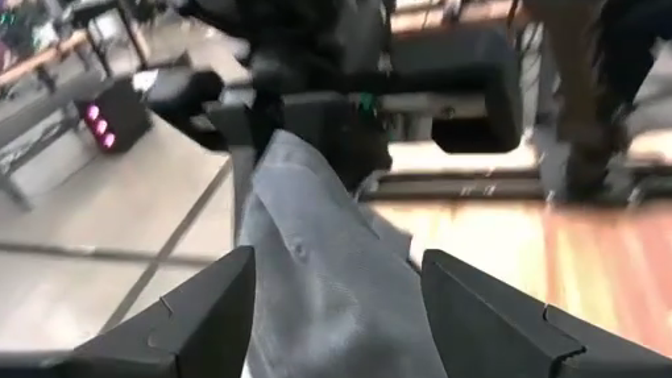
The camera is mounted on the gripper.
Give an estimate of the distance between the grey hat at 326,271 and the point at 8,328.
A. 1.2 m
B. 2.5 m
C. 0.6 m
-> B
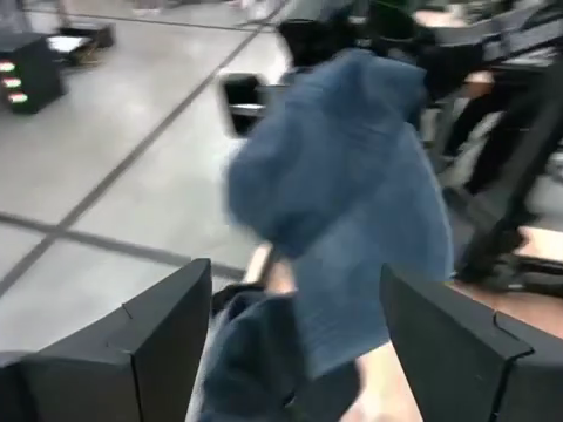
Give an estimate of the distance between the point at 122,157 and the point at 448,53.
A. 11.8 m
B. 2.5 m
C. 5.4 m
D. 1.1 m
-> B
